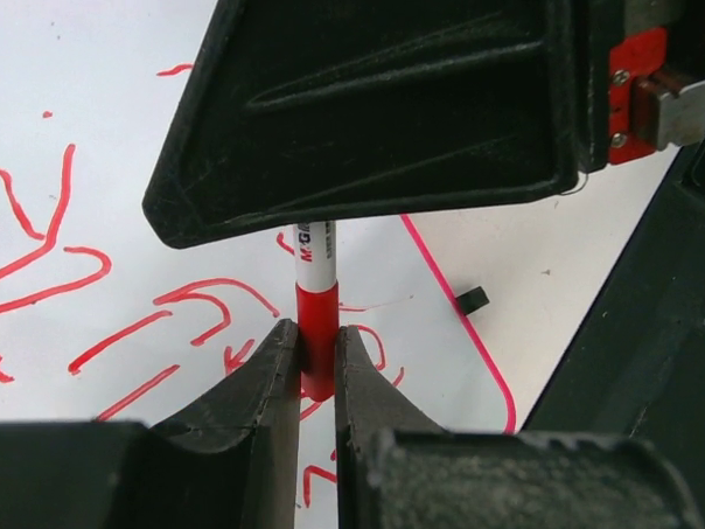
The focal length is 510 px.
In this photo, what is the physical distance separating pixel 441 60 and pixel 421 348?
0.243 meters

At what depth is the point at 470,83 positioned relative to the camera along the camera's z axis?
7.9 centimetres

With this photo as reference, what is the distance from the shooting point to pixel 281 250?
268mm

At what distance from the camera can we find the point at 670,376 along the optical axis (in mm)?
344

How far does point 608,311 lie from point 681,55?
12.58 inches

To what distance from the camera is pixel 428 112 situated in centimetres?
8.2

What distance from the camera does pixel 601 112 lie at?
0.072 metres

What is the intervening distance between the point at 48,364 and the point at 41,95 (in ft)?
0.419

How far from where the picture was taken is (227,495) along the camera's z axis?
51 mm

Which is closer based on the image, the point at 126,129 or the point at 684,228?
the point at 126,129

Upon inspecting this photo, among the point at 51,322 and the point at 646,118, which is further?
the point at 51,322

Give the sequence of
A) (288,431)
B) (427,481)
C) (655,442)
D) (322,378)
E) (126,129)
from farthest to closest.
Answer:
(655,442), (126,129), (322,378), (288,431), (427,481)

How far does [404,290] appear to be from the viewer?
0.315 metres

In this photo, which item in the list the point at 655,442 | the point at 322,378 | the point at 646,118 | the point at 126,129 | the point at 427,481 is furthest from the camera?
the point at 655,442

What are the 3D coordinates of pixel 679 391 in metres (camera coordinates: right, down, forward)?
(0.221, 0.086, 0.342)

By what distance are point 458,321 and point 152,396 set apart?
199 millimetres

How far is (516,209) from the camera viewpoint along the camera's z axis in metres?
0.364

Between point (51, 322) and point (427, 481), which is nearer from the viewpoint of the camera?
point (427, 481)

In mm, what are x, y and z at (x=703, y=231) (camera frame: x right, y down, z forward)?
(250, -23, 365)

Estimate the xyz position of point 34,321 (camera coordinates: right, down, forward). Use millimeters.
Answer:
(-125, 22, 193)

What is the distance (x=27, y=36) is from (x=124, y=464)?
0.908 feet

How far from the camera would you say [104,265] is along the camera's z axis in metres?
0.216

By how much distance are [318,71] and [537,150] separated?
37 millimetres
